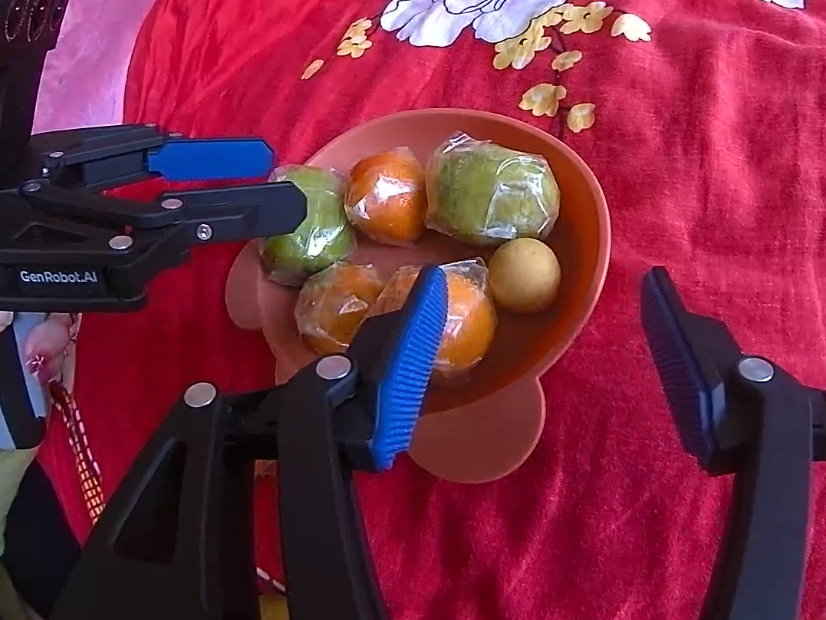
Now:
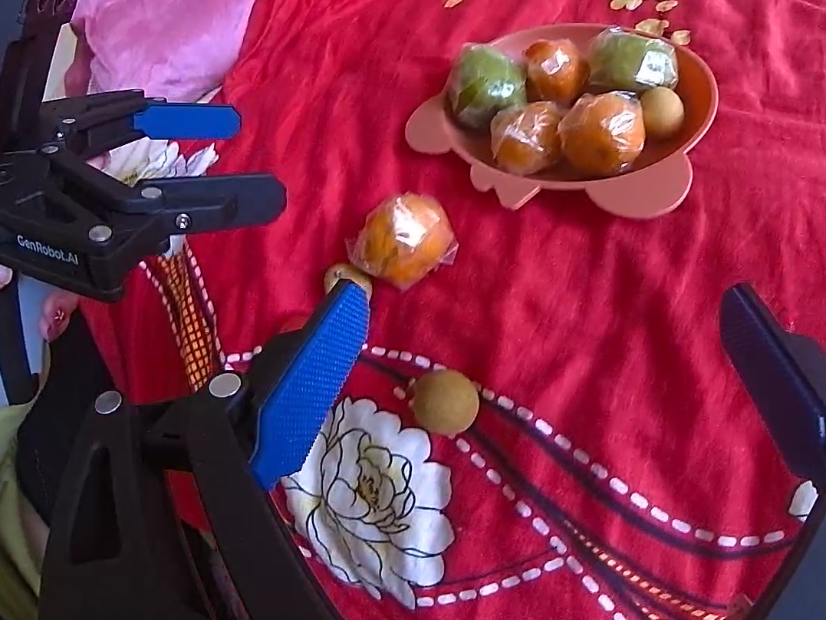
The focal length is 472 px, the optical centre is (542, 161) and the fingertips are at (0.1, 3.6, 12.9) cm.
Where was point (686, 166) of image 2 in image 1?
[539, 401]
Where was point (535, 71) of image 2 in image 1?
[352, 214]
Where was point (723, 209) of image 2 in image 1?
[591, 469]
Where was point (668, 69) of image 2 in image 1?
[535, 206]
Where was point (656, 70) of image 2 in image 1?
[514, 211]
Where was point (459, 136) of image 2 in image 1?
[274, 305]
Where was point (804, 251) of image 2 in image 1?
[706, 546]
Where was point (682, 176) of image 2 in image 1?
[533, 418]
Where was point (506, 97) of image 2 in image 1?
[316, 255]
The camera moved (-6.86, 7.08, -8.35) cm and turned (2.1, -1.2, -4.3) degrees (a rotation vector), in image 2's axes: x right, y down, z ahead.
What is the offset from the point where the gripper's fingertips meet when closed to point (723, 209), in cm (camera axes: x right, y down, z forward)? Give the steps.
Same point in image 1: (591, 469)
Lens distortion: too large to triangulate
Depth by eye ≈ 19.2 cm
Right of the camera ≈ 7.8 cm
Down from the camera ≈ 2.1 cm
From the fingertips = (right, down, depth) − fingertips = (7.8, 2.1, 19.2) − (0.1, 3.6, 12.9) = (7.7, -1.5, 6.3) cm
Between the fingers? no
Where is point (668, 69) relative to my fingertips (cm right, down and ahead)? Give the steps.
Same point in image 1: (535, 206)
Lens distortion: small
Without the rotation = (535, 206) rotated by (-2.1, 1.2, 4.3) degrees = (541, 223)
Parallax in y = 223 − 69 = 154 px
Pixels from centre = 223 − 161 = 62 px
Depth = (focal length × move down − pixels from centre × move ahead) ÷ parallax = (472 × 7.08 − 62 × (-8.35)) ÷ 154 = (3341.76 − (-517.7)) ÷ 154 = 3859.46 ÷ 154 = 25.1 cm
Right of the camera ≈ 7.0 cm
Down from the camera ≈ -5.1 cm
From the fingertips = (right, down, depth) − fingertips = (7.0, -5.1, 25.1) − (0.1, 3.6, 12.9) = (6.9, -8.7, 12.2) cm
Between the fingers? no
